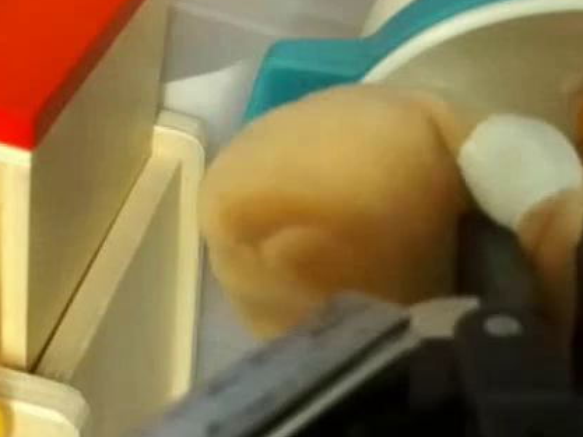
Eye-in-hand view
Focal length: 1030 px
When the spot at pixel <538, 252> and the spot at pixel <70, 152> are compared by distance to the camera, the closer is the spot at pixel <538, 252>.
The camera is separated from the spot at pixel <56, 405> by 239 mm.
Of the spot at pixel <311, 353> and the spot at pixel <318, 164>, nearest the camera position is the spot at pixel <311, 353>.
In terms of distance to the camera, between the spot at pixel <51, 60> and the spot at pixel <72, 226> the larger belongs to the spot at pixel <72, 226>.
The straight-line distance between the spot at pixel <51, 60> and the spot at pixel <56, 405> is 79 mm.
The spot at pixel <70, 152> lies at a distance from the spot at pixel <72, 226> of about 28 mm.
